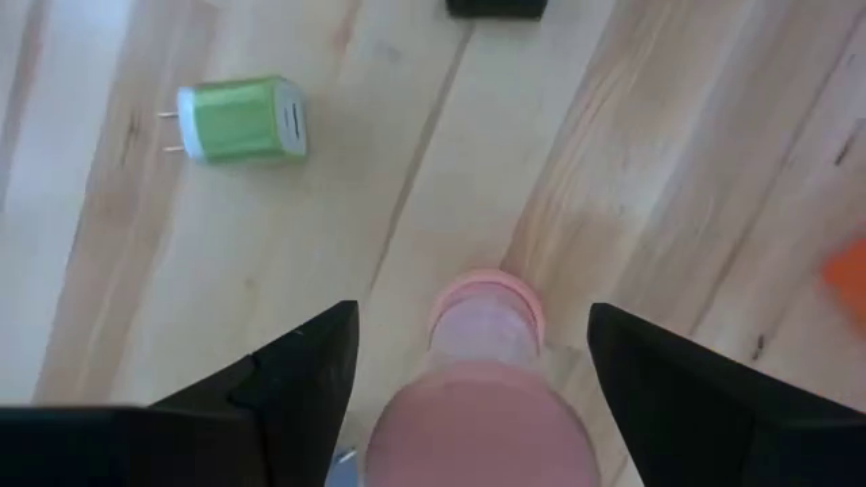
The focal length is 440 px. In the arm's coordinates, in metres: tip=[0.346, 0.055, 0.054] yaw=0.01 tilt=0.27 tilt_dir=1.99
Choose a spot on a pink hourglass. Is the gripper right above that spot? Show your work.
Pink hourglass: pixel (476, 426)
Spot straight below the gripper: (475, 322)
Gap right in the image ≈ 0.001 m
Gap up in the image ≈ -0.008 m
Image right, in the arm's axes = (cos(yaw), sin(yaw)) = (cos(0.01), sin(0.01)) = (1.000, 0.010)
Image up, in the arm's axes = (-sin(yaw), cos(yaw)) = (-0.010, 1.000)
Move = gap right × image right + gap up × image up = 0.001 × (1.000, 0.010) + (-0.008) × (-0.010, 1.000) = (0.001, -0.008) m
New position = tip + move = (0.346, 0.055) + (0.001, -0.008) = (0.347, 0.047) m
Distance to move = √(0.001² + (-0.008)²) = 0.008 m
Lined up (within 0.02 m)? 0.008 < 0.02, so yes
